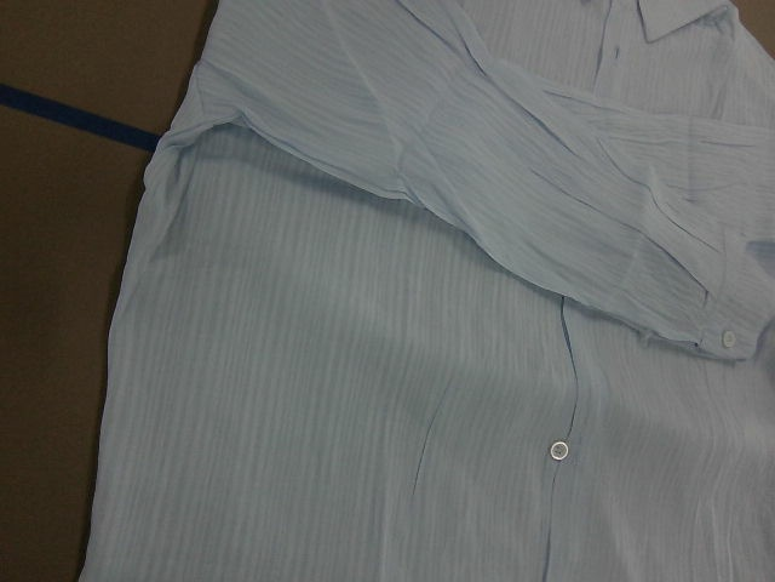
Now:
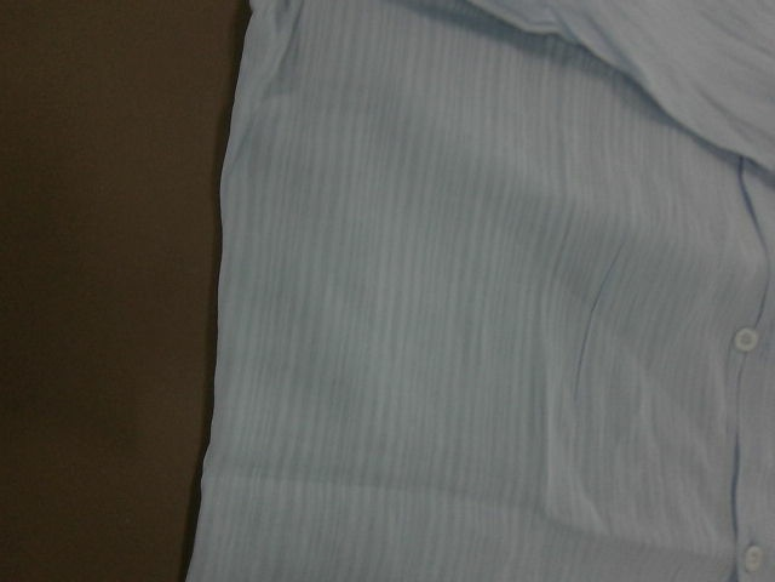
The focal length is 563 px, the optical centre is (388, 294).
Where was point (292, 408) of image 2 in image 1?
[159, 529]
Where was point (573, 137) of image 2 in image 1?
[418, 286]
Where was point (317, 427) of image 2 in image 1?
[181, 545]
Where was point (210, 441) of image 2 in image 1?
[82, 563]
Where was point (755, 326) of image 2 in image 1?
[566, 439]
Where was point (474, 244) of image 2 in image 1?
[329, 379]
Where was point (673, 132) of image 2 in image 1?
[503, 280]
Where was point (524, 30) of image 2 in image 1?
[381, 198]
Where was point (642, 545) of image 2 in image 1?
out of view
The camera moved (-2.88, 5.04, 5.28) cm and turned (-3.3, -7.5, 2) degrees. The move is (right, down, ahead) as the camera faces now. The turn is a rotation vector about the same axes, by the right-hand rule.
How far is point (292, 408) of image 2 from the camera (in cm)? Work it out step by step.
Match in image 1: (159, 529)
Lens distortion: small
Without the rotation = (159, 529) rotated by (3.3, 7.5, -2) degrees = (252, 489)
Shift in y = 489 - 408 = 81 px
Pixels from centre = 489 - 294 = 195 px
Depth = (focal length * move down - pixels from centre * move ahead) / shift = (563 * 5.04 - 195 * 5.28) / 81 = (2837.52 - 1029.6) / 81 = 1807.92 / 81 = 22.3 cm
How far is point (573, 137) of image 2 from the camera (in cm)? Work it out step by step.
Match in image 1: (418, 286)
Lens distortion: small
Without the rotation = (418, 286) rotated by (3.3, 7.5, -2) degrees = (492, 251)
Shift in y = 251 - 137 = 114 px
Pixels from centre = 251 - 294 = -43 px
Depth = (focal length * move down - pixels from centre * move ahead) / shift = (563 * 5.04 - (-43) * 5.28) / 114 = (2837.52 - (-227.04)) / 114 = 3064.56 / 114 = 26.9 cm
